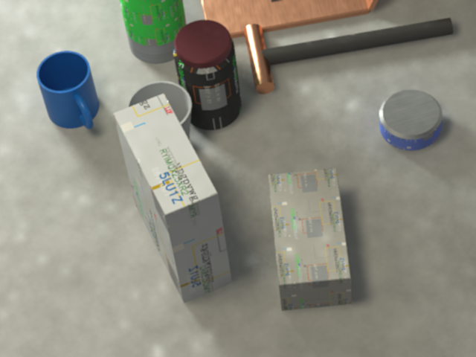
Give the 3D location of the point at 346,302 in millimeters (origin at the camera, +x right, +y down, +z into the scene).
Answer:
(138, 157, 1825)

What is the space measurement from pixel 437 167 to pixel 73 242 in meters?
0.500

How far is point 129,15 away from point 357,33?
1.072 feet

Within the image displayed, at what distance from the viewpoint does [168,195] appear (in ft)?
5.560

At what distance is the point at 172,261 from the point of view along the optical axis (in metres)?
1.792

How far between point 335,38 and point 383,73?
85 millimetres

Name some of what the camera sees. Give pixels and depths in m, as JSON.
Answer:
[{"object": "box", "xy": [309, 239], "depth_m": 1.813}, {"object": "can", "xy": [410, 120], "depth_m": 1.946}]

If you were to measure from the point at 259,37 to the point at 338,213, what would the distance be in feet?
1.151

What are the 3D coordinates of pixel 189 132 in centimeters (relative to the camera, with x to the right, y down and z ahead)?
(-6.6, -6.3, 195.2)

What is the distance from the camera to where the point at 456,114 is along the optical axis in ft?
6.524

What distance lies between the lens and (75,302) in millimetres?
1864

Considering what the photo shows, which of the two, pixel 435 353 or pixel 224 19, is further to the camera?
pixel 224 19

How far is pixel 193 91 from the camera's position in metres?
1.933

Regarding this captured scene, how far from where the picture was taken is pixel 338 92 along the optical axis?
2.027 meters

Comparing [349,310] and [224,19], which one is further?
[224,19]

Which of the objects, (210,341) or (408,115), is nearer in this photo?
(210,341)

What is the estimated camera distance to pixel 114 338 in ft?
6.003

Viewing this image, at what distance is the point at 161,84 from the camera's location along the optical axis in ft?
6.381
